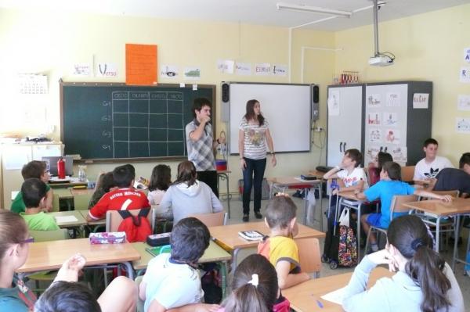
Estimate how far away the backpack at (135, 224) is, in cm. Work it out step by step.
Endpoints: (144, 207), (144, 241)
Physical size: about 24.7 cm
Size in pixels = 241 - 207 = 34 px
Focal length: about 480 px
Distance = focal length * physical size / size in pixels = 480 * 24.7 / 34 = 348.7 cm
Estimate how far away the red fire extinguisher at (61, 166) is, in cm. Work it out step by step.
Endpoints: (61, 156), (62, 178)
Physical size: about 25.6 cm
Size in pixels = sqrt((62 - 61)^2 + (178 - 156)^2) = 22 px
Distance = focal length * physical size / size in pixels = 480 * 25.6 / 22 = 558.5 cm
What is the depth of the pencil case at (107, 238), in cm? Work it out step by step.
Endpoints: (89, 238), (125, 237)
Physical size: about 23.1 cm
Size in pixels = sqrt((125 - 89)^2 + (238 - 237)^2) = 36 px
Distance = focal length * physical size / size in pixels = 480 * 23.1 / 36 = 308.0 cm
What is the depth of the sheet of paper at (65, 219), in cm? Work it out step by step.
Endpoints: (56, 220), (78, 219)
Physical size: about 17.4 cm
Size in pixels = sqrt((78 - 56)^2 + (220 - 219)^2) = 22 px
Distance = focal length * physical size / size in pixels = 480 * 17.4 / 22 = 379.6 cm
